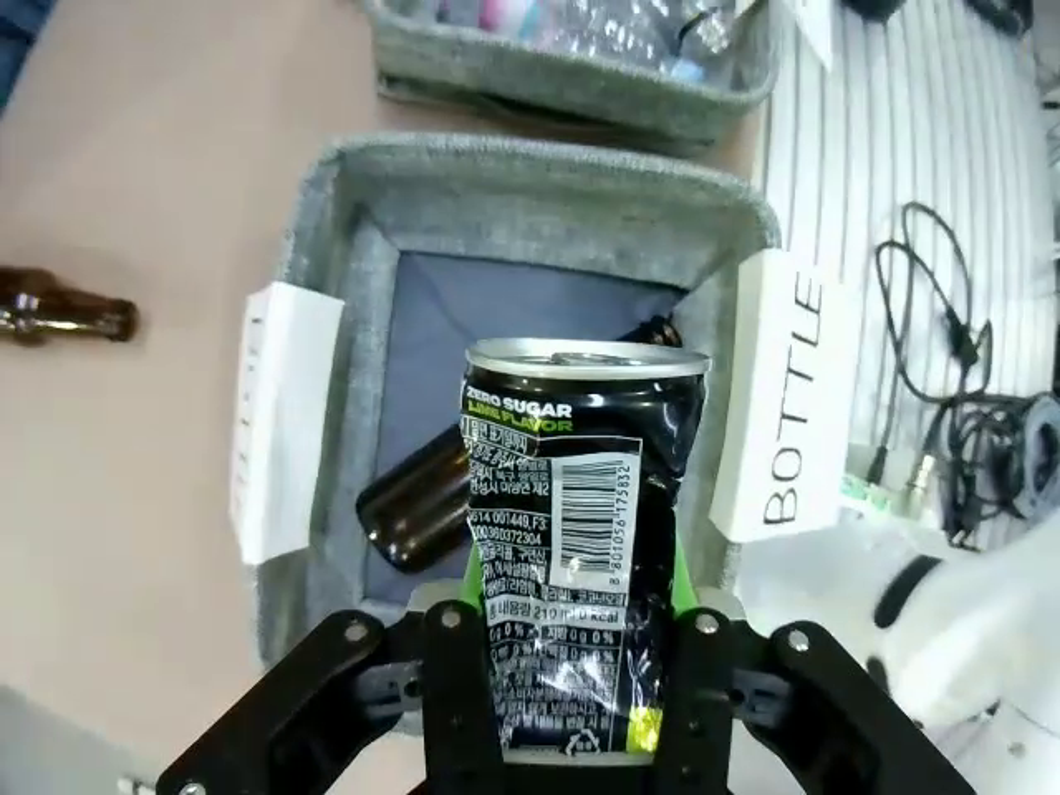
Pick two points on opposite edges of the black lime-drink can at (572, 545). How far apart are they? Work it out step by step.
True size ≈ 3.9 cm
Edge pixels: (472, 535), (675, 556)
Size in pixels = √((675 − 472)² + (556 − 535)²) = 204 px
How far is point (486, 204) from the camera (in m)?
0.314
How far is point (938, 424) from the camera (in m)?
0.500
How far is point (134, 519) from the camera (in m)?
0.334
